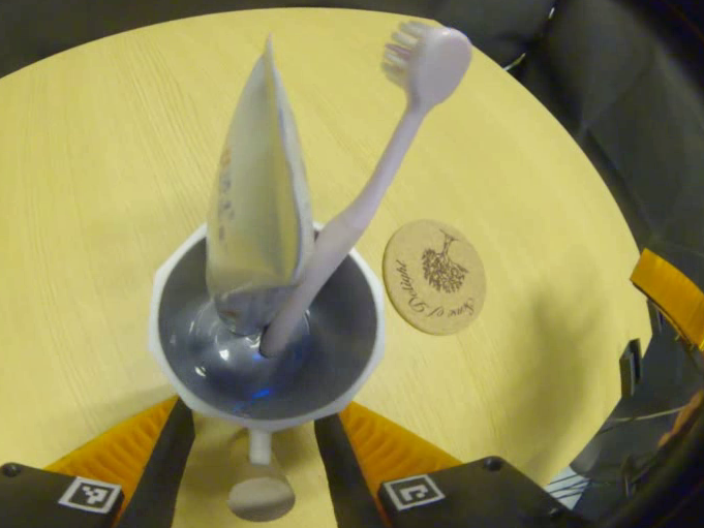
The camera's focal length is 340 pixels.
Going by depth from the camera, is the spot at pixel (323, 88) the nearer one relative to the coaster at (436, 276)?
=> No
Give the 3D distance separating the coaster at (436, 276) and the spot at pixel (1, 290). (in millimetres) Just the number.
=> 333
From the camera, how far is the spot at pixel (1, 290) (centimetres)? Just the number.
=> 13.0
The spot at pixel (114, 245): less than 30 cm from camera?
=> Yes
